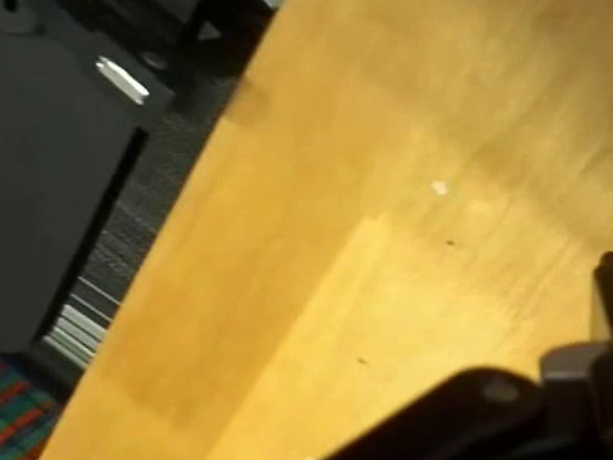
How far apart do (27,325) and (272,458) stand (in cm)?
16.2

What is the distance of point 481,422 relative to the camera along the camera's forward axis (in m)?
0.109

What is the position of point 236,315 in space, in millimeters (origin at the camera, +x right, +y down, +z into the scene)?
(-28, 36, 402)

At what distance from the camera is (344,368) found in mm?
386

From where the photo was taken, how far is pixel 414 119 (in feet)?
1.118

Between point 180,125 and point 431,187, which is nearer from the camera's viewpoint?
point 431,187

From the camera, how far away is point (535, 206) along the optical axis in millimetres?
329

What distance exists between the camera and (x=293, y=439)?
16.05 inches

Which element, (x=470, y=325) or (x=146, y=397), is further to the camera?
(x=146, y=397)

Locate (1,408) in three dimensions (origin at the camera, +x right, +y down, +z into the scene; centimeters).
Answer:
(-35.0, 21.2, 118.6)

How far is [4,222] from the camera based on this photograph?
0.491m

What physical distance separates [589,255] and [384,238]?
0.081 meters

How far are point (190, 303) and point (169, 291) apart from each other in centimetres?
1.1

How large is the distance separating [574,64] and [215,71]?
0.146 m

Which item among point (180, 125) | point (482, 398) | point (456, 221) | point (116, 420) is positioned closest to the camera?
point (482, 398)

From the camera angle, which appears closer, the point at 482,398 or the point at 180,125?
the point at 482,398

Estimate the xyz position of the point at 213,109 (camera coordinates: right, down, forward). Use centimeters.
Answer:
(-3.5, -4.8, 38.4)

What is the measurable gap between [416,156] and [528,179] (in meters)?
0.043

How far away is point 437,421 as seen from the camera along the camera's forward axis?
0.111 meters

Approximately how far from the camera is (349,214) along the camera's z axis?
1.196 feet

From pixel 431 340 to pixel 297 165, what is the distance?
3.40 inches

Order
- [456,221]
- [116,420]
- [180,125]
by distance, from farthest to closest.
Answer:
[116,420]
[180,125]
[456,221]

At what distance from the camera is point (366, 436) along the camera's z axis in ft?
0.362
